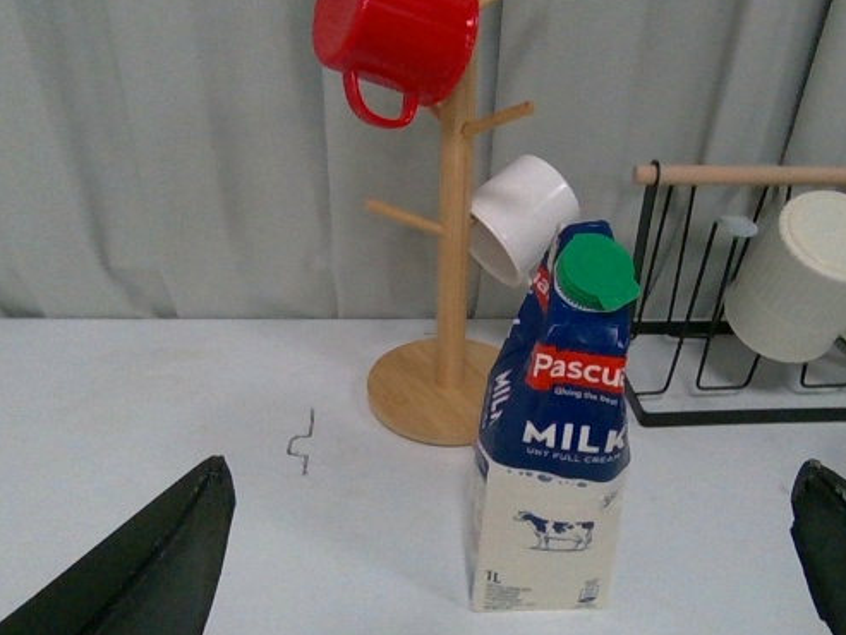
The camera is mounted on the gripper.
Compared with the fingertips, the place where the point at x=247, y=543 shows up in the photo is lower.
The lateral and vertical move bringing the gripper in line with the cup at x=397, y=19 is 2.9 cm to the left and 2.9 cm up.
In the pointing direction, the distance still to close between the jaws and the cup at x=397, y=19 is 30.2 cm.
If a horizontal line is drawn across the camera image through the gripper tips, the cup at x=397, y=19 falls above it.
